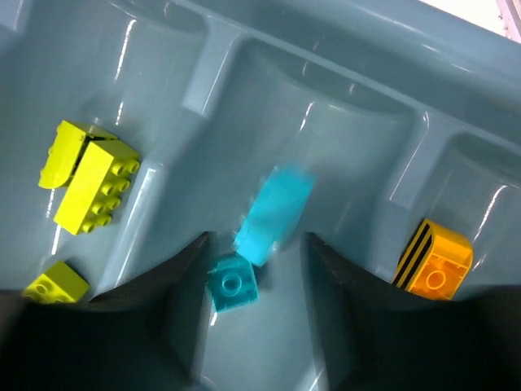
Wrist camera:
- Which side of the tray seen at (342, 98) do I nudge, left or right, so it ends up farther from the middle of the image?
= left
- Pushing the tray seen at (342, 98) from its right side in the image, would it travel toward the middle or the edge of the photo?
= the middle
